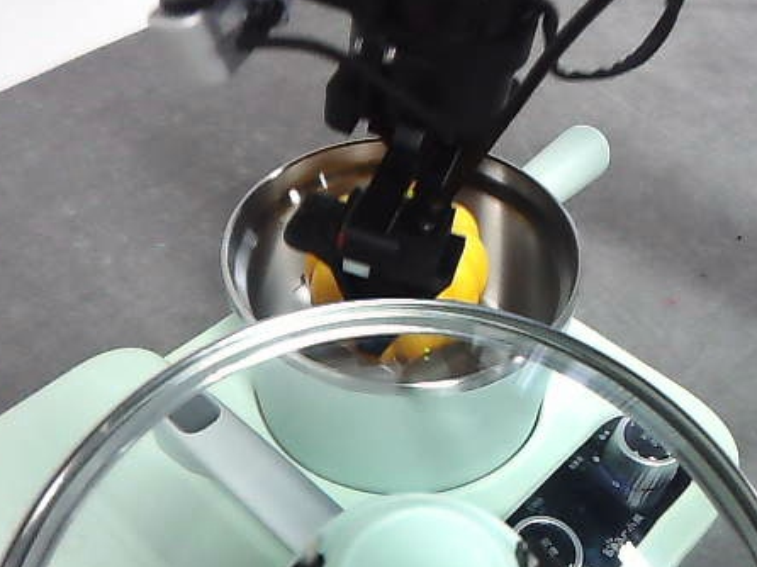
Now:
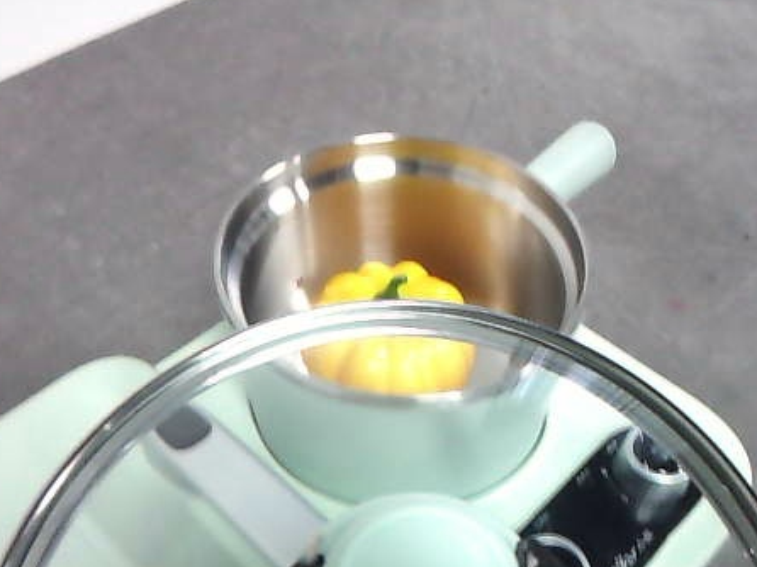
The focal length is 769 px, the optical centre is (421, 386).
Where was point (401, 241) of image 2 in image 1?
hidden
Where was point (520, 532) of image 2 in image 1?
[514, 518]
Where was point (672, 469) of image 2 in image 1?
[663, 456]
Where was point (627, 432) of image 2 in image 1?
[618, 420]
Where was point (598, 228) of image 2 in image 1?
[593, 228]
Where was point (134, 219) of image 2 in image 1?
[143, 220]
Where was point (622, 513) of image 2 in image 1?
[612, 498]
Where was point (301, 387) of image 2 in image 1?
[306, 377]
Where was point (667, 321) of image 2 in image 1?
[661, 318]
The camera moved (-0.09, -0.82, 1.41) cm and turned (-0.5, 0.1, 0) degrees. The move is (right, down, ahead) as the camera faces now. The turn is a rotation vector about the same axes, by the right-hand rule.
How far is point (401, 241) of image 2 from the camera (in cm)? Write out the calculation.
Match in image 1: hidden, so can't triangulate
Estimated depth ≈ 40.1 cm
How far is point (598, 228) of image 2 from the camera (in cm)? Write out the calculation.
Match in image 1: (593, 228)
Lens distortion: small
Without the rotation = (593, 228) rotated by (0.5, -0.1, 0) degrees = (592, 221)
Shift in y = 221 - 228 = -7 px, too small to triangulate
Estimated depth ≈ 54.6 cm
